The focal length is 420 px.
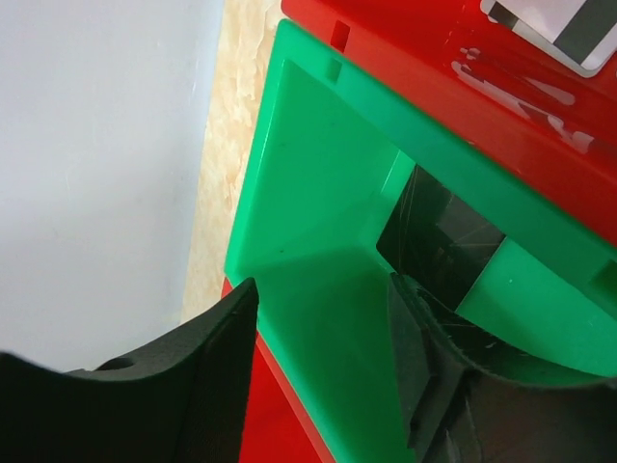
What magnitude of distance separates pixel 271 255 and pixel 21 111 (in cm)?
25.9

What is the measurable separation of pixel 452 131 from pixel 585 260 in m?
0.039

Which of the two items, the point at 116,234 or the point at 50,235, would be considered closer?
the point at 50,235

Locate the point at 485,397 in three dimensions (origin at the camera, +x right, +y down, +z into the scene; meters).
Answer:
(0.027, 0.025, 0.061)

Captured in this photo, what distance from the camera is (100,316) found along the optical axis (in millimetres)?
510

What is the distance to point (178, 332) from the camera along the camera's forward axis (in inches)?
3.82

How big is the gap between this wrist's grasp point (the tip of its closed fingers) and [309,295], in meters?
0.048

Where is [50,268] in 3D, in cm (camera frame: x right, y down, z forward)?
(-25.9, 3.7, 42.9)

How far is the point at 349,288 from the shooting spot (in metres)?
0.206

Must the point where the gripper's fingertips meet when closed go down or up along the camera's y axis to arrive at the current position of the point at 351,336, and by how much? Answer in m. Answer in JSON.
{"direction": "down", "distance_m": 0.027}

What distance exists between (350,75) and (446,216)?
9.6cm

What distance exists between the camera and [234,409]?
0.105 m

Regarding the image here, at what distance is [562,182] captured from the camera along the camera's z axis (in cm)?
7.2

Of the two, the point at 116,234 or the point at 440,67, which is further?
the point at 116,234

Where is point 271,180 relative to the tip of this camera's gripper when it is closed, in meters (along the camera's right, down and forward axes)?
(-0.022, -0.040, 0.020)

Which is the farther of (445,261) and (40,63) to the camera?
(40,63)

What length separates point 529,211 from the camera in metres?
0.079

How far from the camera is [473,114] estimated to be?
0.276 feet

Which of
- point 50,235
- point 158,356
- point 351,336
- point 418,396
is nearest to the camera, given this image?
point 158,356

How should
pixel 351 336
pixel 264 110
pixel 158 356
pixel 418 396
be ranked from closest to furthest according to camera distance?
1. pixel 158 356
2. pixel 418 396
3. pixel 264 110
4. pixel 351 336

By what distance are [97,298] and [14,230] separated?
0.132m

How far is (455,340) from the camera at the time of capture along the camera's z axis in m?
0.091

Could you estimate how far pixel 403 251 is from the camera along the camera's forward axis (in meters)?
0.211

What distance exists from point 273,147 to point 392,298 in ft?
0.233

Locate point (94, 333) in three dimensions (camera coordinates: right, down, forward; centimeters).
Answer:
(-26.2, 12.5, 52.2)

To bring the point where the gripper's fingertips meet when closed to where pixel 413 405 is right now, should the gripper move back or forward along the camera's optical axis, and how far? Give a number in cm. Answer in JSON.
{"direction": "back", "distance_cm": 3.8}

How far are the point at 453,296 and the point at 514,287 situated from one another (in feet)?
0.100
